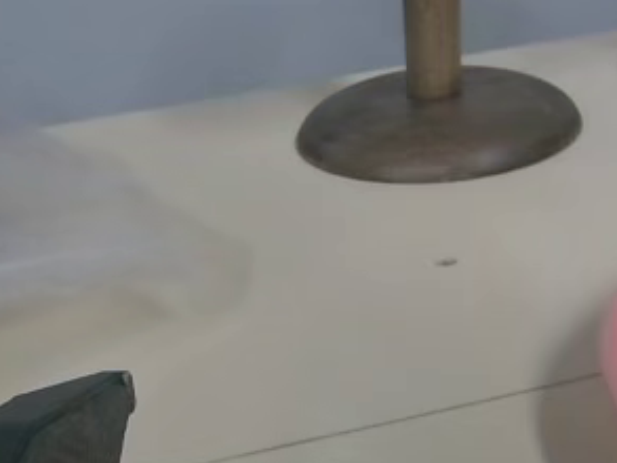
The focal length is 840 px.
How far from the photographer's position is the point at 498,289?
1.071 ft

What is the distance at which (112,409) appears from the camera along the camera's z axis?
9.6 centimetres

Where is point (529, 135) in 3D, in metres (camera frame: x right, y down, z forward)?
(0.114, -0.049, 0.436)

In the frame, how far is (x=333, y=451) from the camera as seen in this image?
257 mm

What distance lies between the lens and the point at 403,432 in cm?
26.0

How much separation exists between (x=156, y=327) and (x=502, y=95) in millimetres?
256

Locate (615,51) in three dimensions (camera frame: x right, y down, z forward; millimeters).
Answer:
(210, -122, 579)

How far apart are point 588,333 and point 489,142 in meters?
0.164

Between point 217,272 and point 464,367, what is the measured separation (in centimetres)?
12.9

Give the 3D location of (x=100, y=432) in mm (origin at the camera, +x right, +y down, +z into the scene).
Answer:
(-23, 22, 91)

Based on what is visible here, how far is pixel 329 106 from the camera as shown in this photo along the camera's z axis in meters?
0.525

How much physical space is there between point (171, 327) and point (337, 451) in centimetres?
10.3

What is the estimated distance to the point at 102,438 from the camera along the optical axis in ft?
0.302

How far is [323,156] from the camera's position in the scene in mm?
464

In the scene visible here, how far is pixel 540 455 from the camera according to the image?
0.241m

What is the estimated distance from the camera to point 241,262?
37.6 cm
